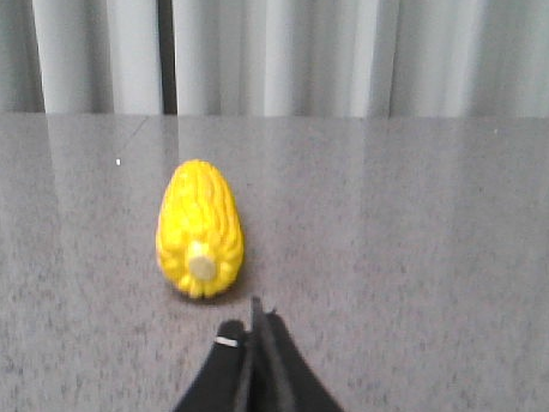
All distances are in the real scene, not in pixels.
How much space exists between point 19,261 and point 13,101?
0.463 metres

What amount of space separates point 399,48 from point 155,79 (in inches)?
12.09

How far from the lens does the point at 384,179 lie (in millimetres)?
539

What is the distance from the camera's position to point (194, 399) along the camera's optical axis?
8.3 centimetres

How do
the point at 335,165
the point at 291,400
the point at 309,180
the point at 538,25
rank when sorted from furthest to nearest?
the point at 538,25 → the point at 335,165 → the point at 309,180 → the point at 291,400

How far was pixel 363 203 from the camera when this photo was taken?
0.483m

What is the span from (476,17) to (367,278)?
0.467m

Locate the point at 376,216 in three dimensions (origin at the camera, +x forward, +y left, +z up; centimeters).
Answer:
(45.7, -7.8, -0.8)

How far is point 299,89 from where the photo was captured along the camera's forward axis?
0.738m

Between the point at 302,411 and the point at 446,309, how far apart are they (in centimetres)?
27.1

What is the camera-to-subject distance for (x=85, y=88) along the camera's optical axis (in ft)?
2.505

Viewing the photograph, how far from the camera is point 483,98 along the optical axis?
2.513 feet

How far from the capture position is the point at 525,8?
0.724 m

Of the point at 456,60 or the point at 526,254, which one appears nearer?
the point at 526,254

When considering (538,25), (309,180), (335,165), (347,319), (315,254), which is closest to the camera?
(347,319)

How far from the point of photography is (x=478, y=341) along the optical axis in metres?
0.305

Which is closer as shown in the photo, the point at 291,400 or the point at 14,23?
the point at 291,400

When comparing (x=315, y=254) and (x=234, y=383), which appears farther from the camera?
(x=315, y=254)

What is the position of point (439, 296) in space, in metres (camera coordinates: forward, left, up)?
(0.347, -0.095, -0.052)

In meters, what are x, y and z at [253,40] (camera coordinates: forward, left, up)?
(0.715, 0.026, 0.201)

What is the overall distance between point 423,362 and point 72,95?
616mm

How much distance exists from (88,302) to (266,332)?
248 millimetres

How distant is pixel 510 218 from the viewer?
459mm
